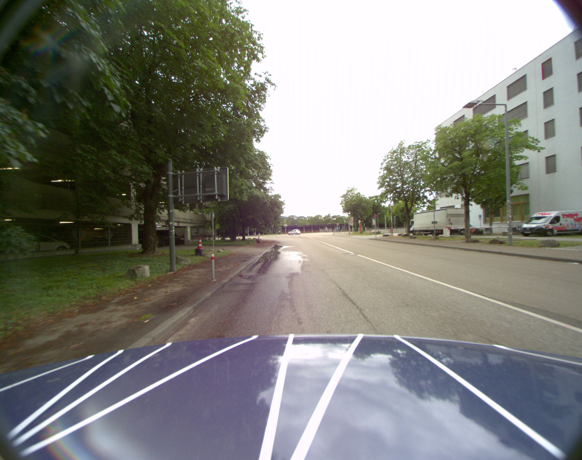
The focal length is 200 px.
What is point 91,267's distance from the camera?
828cm

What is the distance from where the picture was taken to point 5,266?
8.14 metres

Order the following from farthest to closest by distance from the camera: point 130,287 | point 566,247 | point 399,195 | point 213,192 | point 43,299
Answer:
point 399,195 → point 566,247 → point 213,192 → point 130,287 → point 43,299

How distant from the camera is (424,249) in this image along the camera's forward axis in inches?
523

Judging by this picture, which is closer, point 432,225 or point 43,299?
point 43,299

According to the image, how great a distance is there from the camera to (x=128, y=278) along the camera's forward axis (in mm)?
6224

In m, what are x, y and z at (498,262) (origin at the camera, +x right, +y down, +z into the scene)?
(8.18, 1.20, 8.09)

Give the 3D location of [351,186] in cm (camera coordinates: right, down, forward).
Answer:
(1390, -1062, 4754)

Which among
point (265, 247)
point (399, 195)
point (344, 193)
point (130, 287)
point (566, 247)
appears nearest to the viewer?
point (130, 287)

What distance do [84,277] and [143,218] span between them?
7.29 metres

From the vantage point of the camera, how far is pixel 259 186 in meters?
24.9

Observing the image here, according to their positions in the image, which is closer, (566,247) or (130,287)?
(130,287)

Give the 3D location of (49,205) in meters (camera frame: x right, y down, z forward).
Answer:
(-11.53, -1.26, 9.71)

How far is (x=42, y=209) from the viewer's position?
31.0ft

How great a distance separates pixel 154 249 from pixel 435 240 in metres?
20.7

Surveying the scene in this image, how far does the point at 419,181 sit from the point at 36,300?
29.5 meters

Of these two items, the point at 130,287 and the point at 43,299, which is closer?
the point at 43,299

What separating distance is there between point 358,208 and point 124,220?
34.7 meters

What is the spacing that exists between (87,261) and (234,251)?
345 inches

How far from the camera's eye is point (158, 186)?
11.6m

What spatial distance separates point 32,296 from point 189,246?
18389mm

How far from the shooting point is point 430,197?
2371cm

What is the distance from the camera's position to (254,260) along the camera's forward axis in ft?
39.3
